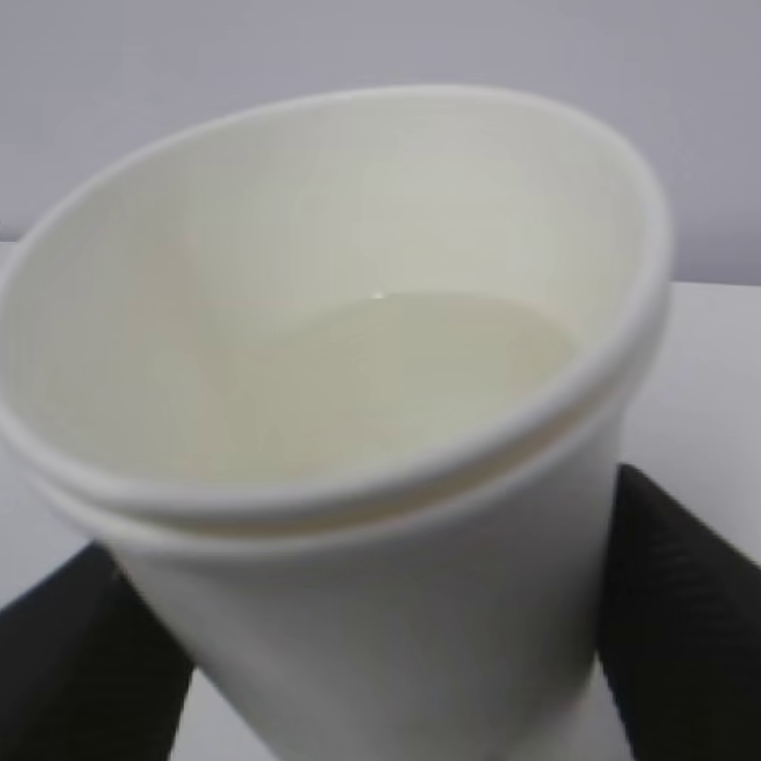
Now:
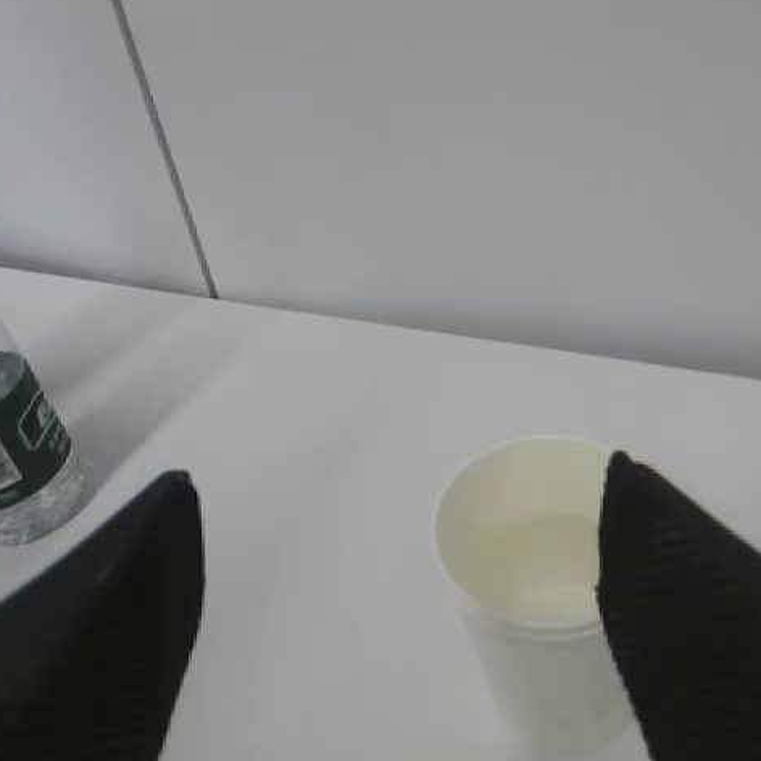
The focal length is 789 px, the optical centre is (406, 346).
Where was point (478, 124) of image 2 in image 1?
out of view
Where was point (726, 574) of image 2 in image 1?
on the gripper
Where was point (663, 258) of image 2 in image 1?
[580, 109]
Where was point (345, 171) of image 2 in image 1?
[113, 22]
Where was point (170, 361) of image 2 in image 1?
out of view
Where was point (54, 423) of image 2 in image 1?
out of view
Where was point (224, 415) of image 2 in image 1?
out of view
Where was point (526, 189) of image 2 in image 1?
[368, 16]
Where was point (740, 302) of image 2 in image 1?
[700, 168]
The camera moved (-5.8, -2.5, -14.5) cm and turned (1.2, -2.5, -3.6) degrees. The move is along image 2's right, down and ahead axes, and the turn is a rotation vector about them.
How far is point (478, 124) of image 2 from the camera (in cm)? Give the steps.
In image 1: out of view, so can't triangulate
Estimated depth ≈ 41.3 cm
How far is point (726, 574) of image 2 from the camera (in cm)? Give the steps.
In image 1: it moves with the camera, so can't triangulate
Estimated depth ≈ 8.5 cm
